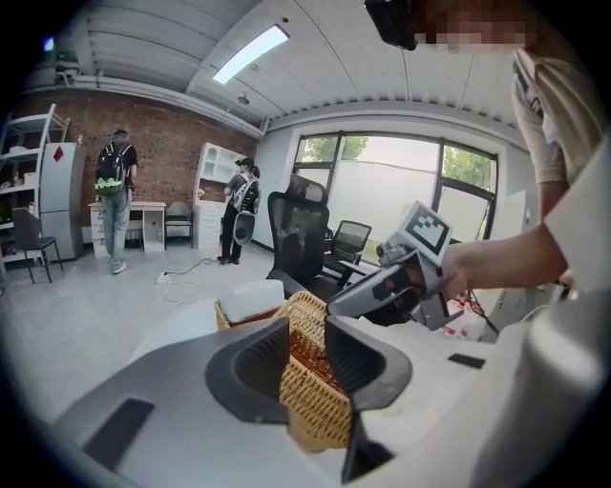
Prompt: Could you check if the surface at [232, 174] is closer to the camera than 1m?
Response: No

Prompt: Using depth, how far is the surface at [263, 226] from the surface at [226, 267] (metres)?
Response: About 1.48m

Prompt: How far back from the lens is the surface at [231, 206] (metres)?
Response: About 1.92m

